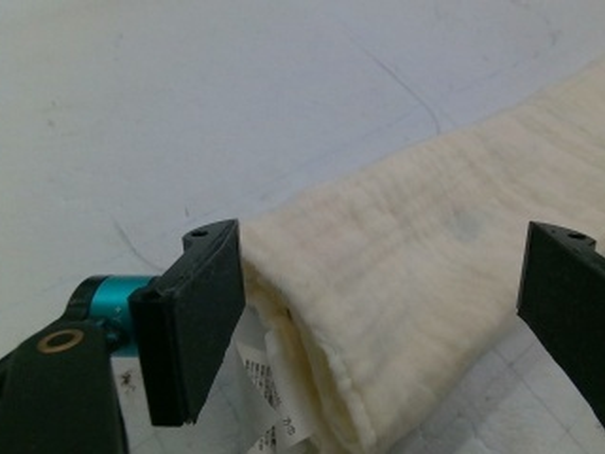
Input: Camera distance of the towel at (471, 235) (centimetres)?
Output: It's 13.8 centimetres away.
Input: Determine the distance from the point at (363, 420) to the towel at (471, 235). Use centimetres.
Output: 7.5 centimetres or so.
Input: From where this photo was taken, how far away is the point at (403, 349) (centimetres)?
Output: It's 11.1 centimetres away.
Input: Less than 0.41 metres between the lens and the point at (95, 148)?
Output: Yep
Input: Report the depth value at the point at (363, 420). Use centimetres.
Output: 9.5 centimetres or so.
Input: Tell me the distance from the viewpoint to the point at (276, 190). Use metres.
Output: 0.163 metres or so.
